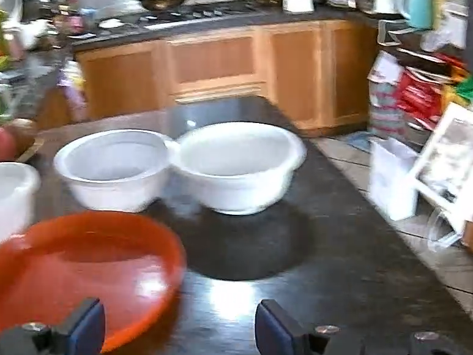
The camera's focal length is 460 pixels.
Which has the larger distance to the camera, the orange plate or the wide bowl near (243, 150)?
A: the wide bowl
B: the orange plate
A
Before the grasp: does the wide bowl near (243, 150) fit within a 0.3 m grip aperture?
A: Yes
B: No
A
